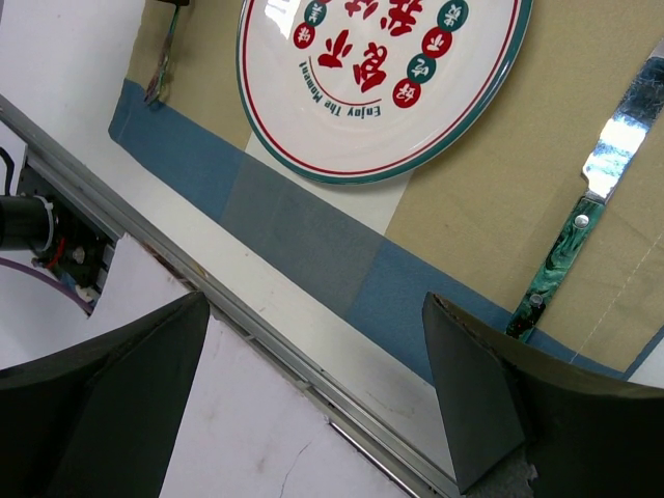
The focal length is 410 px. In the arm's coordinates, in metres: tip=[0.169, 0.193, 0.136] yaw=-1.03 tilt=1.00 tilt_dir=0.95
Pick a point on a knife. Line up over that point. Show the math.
Knife: at (628, 127)
Going straight down, the gripper lands at: (425, 281)
Error right in the image ≈ 0.103 m
Error up in the image ≈ 0.080 m
Image right, in the arm's axes = (cos(yaw), sin(yaw)) = (cos(-1.03), sin(-1.03)) = (0.515, -0.857)
Image up, in the arm's axes = (-sin(yaw), cos(yaw)) = (0.857, 0.515)
Move = error right × image right + error up × image up = 0.103 × (0.515, -0.857) + 0.080 × (0.857, 0.515) = (0.122, -0.047) m
Target = tip + move = (0.169, 0.193) + (0.122, -0.047) = (0.291, 0.146) m
Distance to move = √(0.122² + (-0.047)²) = 0.131 m
Lined up before the move (within 0.02 m)? 0.131 ≥ 0.02, so no
